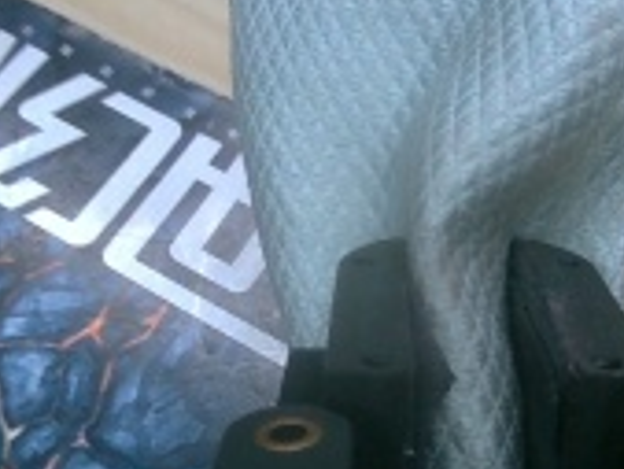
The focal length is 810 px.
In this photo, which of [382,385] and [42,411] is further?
[42,411]

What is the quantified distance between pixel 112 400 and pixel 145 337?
0.050ft

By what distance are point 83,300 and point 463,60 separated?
11.3 cm

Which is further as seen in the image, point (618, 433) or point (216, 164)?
point (216, 164)

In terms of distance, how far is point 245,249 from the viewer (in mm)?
191

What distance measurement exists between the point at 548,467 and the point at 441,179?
0.114 feet

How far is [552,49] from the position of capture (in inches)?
3.74

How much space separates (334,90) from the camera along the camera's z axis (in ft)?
0.423

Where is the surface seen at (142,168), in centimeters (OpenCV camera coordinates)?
(-4.1, -1.6, 20.3)

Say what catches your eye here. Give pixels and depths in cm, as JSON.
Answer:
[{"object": "white cloth", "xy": [463, 86], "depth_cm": 10.3}]

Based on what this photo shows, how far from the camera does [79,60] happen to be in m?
0.221

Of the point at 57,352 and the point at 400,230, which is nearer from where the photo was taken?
the point at 400,230

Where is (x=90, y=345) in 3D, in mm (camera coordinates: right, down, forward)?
(-48, 24, 181)

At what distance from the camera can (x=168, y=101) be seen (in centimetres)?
21.4

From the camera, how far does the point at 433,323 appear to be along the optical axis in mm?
91

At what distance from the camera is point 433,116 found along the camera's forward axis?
107mm

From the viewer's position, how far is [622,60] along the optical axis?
0.316 ft

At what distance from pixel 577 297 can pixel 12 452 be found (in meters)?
0.130
